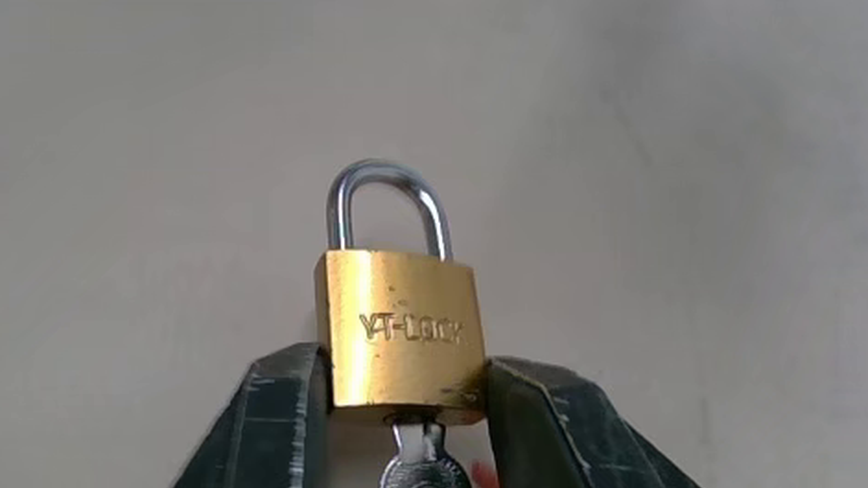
Scanning the photo from top to bottom, which of the silver shackle or the small silver key at (422, 464) would you reach last? Answer: The small silver key.
The small silver key at (422, 464) is smaller than the padlock in real life: false or true? Answer: True.
Viewed upside down, would the padlock look lower in the photo than the silver shackle? Answer: No.
